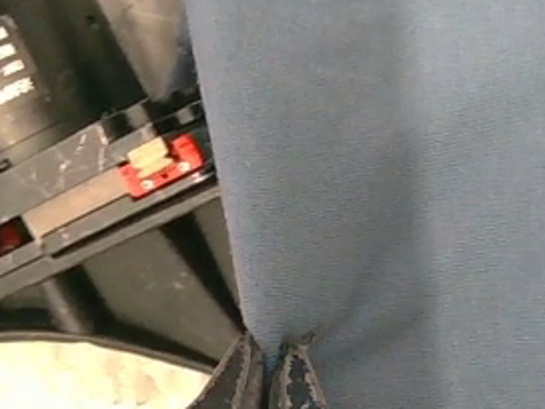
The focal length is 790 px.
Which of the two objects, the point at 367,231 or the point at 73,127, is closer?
the point at 367,231

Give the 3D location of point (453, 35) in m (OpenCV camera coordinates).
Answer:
(0.041, -0.038, 0.177)

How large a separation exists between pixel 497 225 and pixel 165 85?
13.2cm

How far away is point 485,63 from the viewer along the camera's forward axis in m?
0.176

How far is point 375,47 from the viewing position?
175mm

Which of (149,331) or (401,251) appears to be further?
(149,331)

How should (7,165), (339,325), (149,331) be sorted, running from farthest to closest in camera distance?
(149,331), (7,165), (339,325)

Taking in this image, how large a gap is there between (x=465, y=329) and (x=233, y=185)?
6.0cm

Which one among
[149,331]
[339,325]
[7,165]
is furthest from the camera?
[149,331]

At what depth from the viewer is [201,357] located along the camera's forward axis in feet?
0.706

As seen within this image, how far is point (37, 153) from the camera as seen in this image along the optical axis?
19.2 centimetres

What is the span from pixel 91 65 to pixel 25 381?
0.433ft

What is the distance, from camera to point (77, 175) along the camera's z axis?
0.180 meters

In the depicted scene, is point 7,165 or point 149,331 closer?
point 7,165

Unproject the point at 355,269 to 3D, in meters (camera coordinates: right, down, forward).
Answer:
(0.018, 0.014, 0.163)

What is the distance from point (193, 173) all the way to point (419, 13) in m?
0.062

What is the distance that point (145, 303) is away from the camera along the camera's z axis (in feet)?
0.692

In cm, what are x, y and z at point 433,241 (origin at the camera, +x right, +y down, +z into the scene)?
(3.5, 0.8, 17.0)

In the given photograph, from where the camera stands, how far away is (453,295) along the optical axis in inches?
6.65

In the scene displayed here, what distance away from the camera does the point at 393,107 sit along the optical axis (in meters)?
0.173

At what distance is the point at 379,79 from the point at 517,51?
0.032 meters

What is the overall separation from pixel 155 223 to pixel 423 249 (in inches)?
2.47

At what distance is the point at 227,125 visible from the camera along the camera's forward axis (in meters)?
0.160
